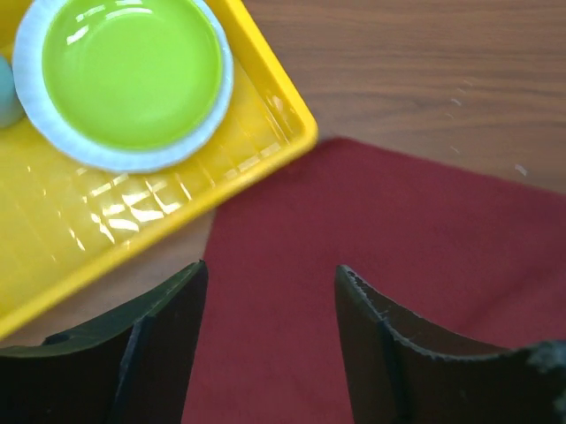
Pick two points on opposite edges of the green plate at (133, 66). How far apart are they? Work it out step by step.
Physical size ≈ 15.0 cm
Edges: (43, 75), (221, 75)
Size in the image = 221 − 43 = 178 px
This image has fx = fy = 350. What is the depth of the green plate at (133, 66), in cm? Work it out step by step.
Depth = focal length × physical size ÷ size in the image = 350 × 15.0 ÷ 178 = 29.5 cm
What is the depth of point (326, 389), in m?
0.361
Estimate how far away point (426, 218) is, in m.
0.378
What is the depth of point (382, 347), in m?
0.077
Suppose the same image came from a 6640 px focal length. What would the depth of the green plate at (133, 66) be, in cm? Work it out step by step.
Depth = focal length × physical size ÷ size in the image = 6640 × 15.0 ÷ 178 = 559.6 cm
